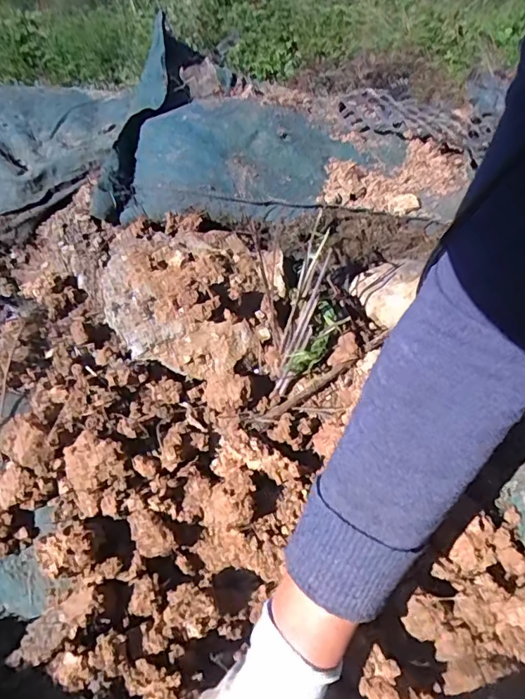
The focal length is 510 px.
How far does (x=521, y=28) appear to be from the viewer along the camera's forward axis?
204.0 centimetres

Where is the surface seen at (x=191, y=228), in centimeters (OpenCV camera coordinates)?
(-8.6, -14.6, 61.2)

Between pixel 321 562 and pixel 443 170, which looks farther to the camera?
pixel 443 170

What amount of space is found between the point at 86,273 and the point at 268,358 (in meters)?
0.305

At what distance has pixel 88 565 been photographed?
42.0 centimetres

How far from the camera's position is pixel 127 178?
0.633 metres

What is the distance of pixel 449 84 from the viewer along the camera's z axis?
198.0 centimetres

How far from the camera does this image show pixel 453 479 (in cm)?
30.7

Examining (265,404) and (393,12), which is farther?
(393,12)

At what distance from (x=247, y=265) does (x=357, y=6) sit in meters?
1.752

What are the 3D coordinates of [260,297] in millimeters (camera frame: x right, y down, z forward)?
(-2, -60, 587)

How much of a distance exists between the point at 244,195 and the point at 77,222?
0.813ft

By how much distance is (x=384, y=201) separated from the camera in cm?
63.2

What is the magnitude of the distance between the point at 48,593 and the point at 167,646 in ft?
0.424

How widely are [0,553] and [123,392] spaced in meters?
0.178

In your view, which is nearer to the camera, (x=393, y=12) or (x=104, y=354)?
(x=104, y=354)

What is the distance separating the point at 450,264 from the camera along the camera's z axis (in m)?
0.281

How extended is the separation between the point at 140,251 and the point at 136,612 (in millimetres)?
365

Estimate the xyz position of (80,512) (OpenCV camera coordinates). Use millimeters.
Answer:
(-169, 151, 478)

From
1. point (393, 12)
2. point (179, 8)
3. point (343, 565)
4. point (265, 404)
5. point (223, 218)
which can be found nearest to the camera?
point (343, 565)

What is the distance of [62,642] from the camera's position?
0.401m

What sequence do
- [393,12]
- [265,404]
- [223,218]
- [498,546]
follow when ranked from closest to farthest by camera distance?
[498,546] < [265,404] < [223,218] < [393,12]

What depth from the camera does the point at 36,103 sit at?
72.3cm
